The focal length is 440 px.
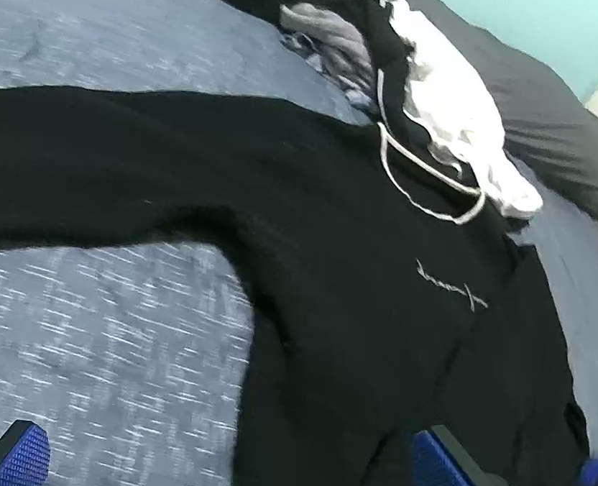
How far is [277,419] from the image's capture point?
0.666 feet

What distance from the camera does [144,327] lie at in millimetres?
206

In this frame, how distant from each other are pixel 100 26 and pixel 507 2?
44.77 inches

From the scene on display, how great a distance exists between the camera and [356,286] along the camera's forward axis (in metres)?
0.305

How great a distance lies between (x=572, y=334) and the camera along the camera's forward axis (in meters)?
0.552

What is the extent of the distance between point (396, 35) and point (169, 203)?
1.546 feet

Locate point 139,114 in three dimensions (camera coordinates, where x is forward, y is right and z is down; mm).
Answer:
(280, -106, -90)

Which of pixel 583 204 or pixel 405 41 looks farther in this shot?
pixel 583 204

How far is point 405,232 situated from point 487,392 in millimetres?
161

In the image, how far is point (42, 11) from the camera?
340mm

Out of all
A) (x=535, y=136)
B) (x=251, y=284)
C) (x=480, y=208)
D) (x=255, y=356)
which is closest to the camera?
(x=255, y=356)

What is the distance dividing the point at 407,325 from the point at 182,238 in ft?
0.567

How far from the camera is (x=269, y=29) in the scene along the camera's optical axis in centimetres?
61.3

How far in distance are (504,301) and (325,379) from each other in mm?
290

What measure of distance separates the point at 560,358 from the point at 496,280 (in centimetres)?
12.1

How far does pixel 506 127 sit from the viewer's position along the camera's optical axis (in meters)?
0.914

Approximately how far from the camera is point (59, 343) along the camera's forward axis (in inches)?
6.83

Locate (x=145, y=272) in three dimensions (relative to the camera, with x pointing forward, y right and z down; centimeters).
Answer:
(22.5, -8.2, 1.5)

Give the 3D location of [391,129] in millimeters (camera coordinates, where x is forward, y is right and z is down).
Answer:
(566, 125, -150)

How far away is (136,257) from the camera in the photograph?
0.227 metres

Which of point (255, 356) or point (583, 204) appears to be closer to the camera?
point (255, 356)

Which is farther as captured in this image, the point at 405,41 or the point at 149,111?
the point at 405,41

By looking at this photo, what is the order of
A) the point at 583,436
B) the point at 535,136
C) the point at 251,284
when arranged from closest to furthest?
the point at 251,284
the point at 583,436
the point at 535,136
